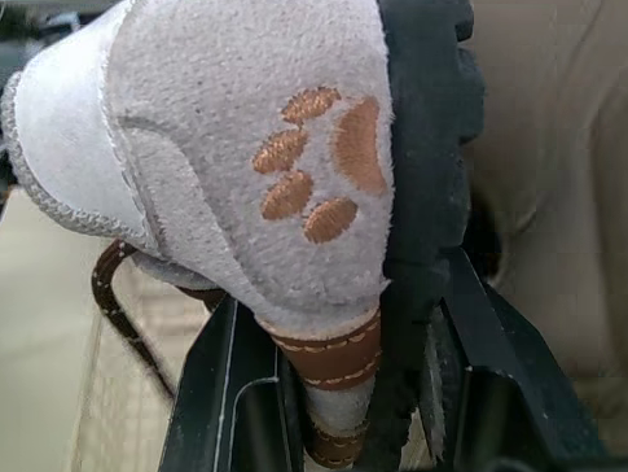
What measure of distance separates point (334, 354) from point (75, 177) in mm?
40

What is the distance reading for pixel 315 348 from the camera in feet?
0.209

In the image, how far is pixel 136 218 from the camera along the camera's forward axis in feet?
0.200

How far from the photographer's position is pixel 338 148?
2.26 inches

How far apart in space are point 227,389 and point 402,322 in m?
0.025

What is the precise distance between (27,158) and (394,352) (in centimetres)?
5.7

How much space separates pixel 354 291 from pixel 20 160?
0.049 meters

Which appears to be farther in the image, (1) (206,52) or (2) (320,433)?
(2) (320,433)

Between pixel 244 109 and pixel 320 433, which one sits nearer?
pixel 244 109

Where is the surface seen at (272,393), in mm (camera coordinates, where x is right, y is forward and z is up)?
(-5, 63, -20)

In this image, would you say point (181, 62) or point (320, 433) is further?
point (320, 433)

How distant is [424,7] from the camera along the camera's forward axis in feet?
0.210

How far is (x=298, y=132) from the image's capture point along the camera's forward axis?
0.056m

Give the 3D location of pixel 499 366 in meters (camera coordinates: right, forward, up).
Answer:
(0.022, 0.061, -0.016)

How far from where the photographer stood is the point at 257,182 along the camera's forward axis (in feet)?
0.186

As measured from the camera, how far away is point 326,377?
6.8cm

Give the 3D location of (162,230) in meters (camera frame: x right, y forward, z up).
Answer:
(-0.018, 0.060, 0.001)

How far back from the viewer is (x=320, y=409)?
7.4cm

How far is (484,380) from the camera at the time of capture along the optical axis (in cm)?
6.2

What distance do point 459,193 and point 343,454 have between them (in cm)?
4.8
